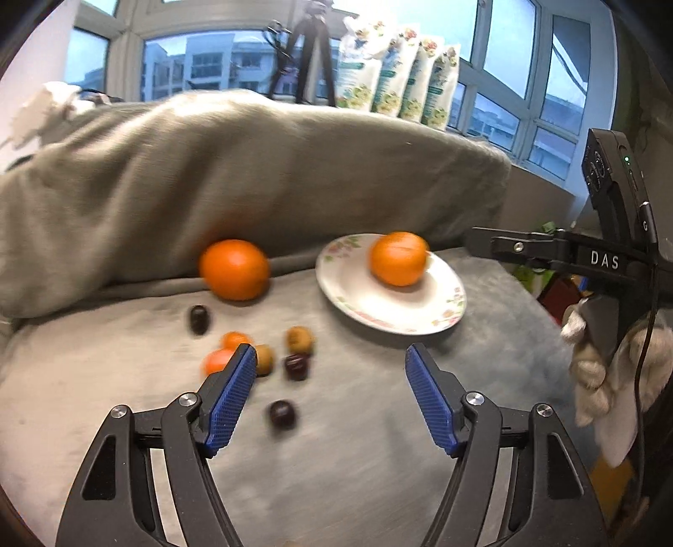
Camera-to-surface at (132,327) range?
Answer: Around 8.3 inches.
Estimate the distance from the camera to the surface at (369,471).
Answer: Around 6.0 inches.
Next: the surface at (402,107) or the surface at (341,112), which is closer to the camera?
Answer: The surface at (341,112).
Give the depth of the surface at (254,138) relative to the camera.
Answer: Around 8.2 inches.
